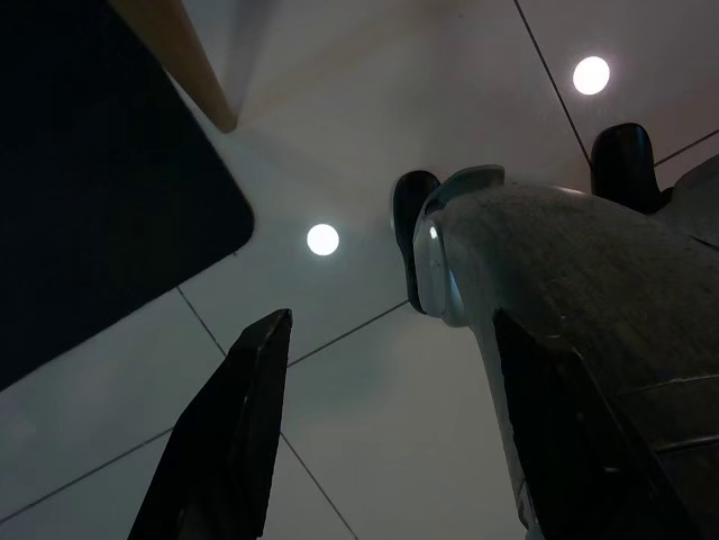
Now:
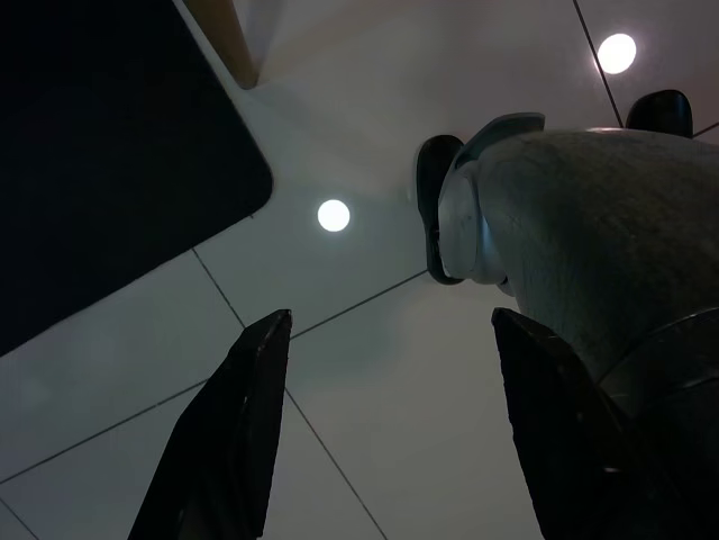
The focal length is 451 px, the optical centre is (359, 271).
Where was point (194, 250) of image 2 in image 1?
[179, 288]
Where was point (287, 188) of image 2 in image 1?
[268, 225]
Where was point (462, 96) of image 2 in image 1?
[434, 132]
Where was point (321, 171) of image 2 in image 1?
[302, 208]
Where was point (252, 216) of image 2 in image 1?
[235, 253]
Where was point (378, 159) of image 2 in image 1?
[356, 194]
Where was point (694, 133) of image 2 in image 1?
[655, 162]
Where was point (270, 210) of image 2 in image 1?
[253, 247]
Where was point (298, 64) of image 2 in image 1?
[275, 107]
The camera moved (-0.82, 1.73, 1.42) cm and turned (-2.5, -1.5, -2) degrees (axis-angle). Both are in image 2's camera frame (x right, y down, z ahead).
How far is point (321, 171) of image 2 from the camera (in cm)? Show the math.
Same point in image 1: (302, 208)
Lens distortion: small
Without the rotation = (302, 208) rotated by (2.5, 1.5, 2) degrees = (316, 186)
Shift in y = 186 - 171 = 15 px
Pixels from centre = 186 - 271 = -85 px
Depth = (focal length · move down - pixels from centre · move ahead) / shift = (451 · 1.73 - (-85) · 1.42) / 15 = (780.23 - (-120.7)) / 15 = 900.93 / 15 = 60.1 cm
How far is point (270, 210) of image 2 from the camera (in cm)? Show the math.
Same point in image 1: (253, 247)
Lens distortion: small
Without the rotation = (253, 247) rotated by (2.5, 1.5, 2) degrees = (266, 224)
Shift in y = 224 - 210 = 14 px
Pixels from centre = 224 - 271 = -47 px
Depth = (focal length · move down - pixels from centre · move ahead) / shift = (451 · 1.73 - (-47) · 1.42) / 14 = (780.23 - (-66.74)) / 14 = 846.97 / 14 = 60.5 cm
